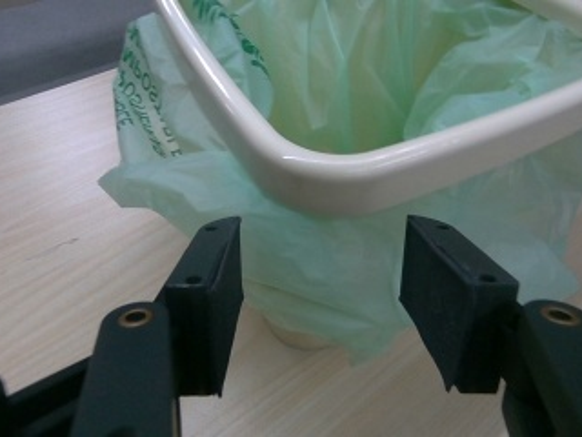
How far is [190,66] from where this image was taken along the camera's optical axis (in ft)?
0.498

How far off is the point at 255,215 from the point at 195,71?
59mm

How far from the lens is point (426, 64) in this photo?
0.747 feet

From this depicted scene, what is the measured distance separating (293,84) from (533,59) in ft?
0.394

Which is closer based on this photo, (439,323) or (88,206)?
(439,323)

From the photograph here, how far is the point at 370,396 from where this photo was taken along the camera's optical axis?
0.215m

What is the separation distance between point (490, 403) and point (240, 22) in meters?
0.243

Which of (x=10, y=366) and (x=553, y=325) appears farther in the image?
(x=10, y=366)

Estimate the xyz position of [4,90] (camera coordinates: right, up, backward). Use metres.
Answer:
(-1.119, 0.501, -1.532)

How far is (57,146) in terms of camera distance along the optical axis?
1.127ft

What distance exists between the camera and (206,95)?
140mm

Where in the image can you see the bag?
(344,263)

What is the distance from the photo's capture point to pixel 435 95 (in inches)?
8.15

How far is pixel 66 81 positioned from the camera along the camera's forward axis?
157.6 centimetres

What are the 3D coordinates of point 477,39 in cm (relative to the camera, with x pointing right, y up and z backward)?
(9.5, 9.1, -19.9)

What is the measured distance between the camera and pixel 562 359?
56 mm

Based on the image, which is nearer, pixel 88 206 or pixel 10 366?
pixel 10 366

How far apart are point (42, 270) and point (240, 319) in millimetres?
140
